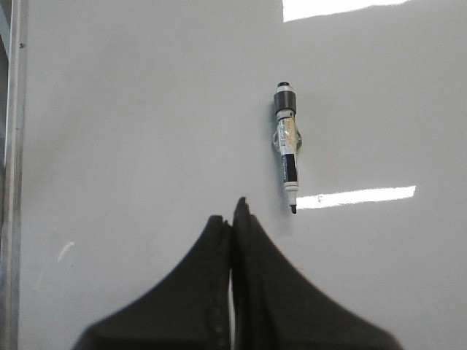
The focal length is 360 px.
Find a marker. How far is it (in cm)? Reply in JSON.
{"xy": [286, 138], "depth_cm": 35.7}
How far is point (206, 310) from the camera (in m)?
0.07
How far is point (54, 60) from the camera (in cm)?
43.2
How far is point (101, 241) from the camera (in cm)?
38.0
